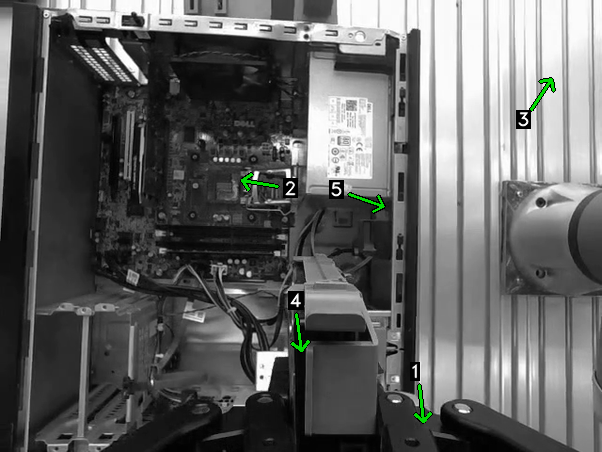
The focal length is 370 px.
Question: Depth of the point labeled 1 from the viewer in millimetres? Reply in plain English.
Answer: The depth of the point labeled 1 is 111mm.

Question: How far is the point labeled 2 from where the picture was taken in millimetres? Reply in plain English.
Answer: The camera depth at the point labeled 2 is 480mm.

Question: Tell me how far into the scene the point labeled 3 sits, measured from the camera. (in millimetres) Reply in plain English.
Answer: The point labeled 3 has a depth from the camera of 537mm.

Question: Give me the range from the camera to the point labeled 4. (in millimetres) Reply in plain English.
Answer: In camera coordinates, the point labeled 4 has a depth of 115mm.

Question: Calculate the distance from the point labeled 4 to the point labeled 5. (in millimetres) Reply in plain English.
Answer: The distance of the point labeled 4 from the point labeled 5 is about 281mm.

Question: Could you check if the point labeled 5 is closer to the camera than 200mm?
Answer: no

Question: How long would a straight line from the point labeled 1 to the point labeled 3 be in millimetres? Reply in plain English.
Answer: The point labeled 1 and the point labeled 3 are 605mm apart.

